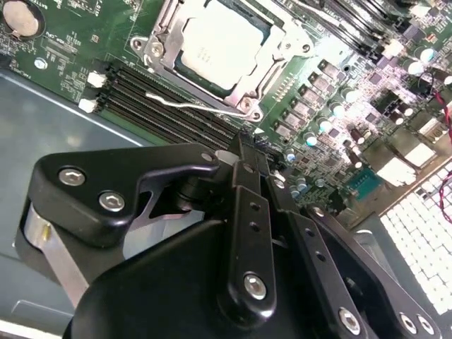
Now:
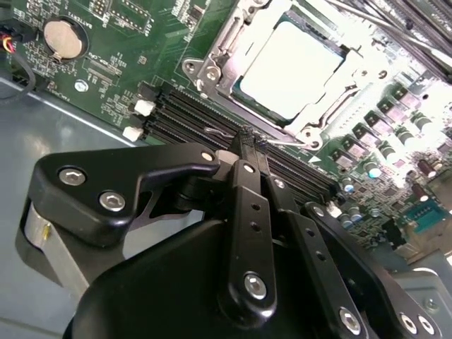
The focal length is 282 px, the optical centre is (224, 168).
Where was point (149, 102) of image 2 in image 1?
[101, 75]
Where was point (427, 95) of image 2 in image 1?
[348, 67]
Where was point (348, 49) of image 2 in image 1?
[271, 24]
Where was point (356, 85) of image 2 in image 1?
[283, 58]
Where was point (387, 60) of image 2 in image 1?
[308, 35]
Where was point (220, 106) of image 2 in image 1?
[168, 81]
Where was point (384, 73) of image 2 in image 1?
[307, 47]
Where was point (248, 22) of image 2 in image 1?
[182, 2]
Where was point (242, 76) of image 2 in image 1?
[182, 51]
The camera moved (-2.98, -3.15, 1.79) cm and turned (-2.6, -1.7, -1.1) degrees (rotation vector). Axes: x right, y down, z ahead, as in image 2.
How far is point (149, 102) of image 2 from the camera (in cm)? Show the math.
Match in image 1: (101, 75)
Lens distortion: small
Corrected for the turn = (101, 75) rotated by (2.6, 1.7, 1.1) degrees = (111, 60)
Shift in y = 60 - 102 = -42 px
Pixels from centre = 60 - 168 = -108 px
Depth = (focal length · move down - pixels from centre · move ahead) / shift = (282 · (-3.15) - (-108) · 1.79) / (-42) = (-888.3 - (-193.32)) / (-42) = -694.98 / (-42) = 16.5 cm
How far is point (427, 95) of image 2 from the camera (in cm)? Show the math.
Match in image 1: (348, 67)
Lens distortion: small
Corrected for the turn = (348, 67) rotated by (2.6, 1.7, 1.1) degrees = (363, 53)
Shift in x = 363 - 427 = -64 px
Pixels from centre = 363 - 224 = 139 px
Depth = (focal length · move right - pixels from centre · move ahead) / shift = (282 · (-2.98) - 139 · 1.79) / (-64) = (-840.36 - 248.81) / (-64) = -1089.17 / (-64) = 17.0 cm
